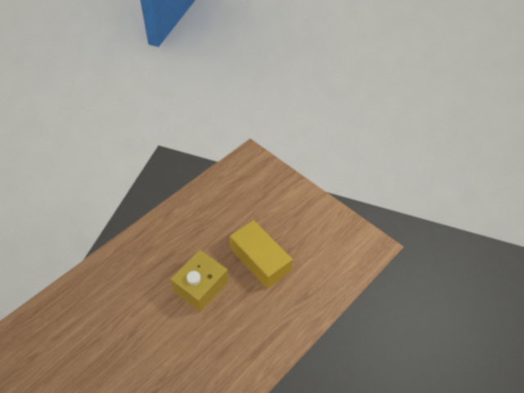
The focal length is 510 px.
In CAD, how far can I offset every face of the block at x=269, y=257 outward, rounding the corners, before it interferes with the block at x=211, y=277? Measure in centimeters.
4 cm

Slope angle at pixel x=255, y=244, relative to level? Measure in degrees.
0°

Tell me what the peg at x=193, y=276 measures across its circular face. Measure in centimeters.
2 cm

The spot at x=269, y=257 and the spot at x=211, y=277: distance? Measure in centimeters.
10 cm

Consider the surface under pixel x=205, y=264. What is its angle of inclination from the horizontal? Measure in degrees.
0°

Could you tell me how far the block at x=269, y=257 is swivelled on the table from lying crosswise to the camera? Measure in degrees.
50°

